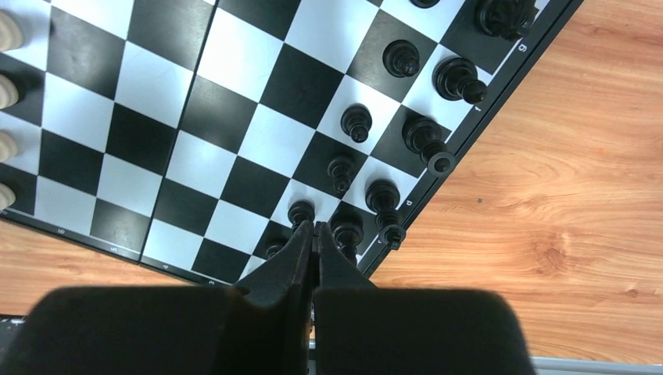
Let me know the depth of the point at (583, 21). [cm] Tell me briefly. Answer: About 16.4 centimetres from the camera.
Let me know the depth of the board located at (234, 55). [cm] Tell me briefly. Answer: About 15.5 centimetres from the camera.
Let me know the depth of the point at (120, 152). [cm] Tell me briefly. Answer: About 18.0 centimetres from the camera.
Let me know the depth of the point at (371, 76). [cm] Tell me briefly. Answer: About 16.0 centimetres from the camera.
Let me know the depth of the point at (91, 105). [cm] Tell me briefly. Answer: About 16.7 centimetres from the camera.
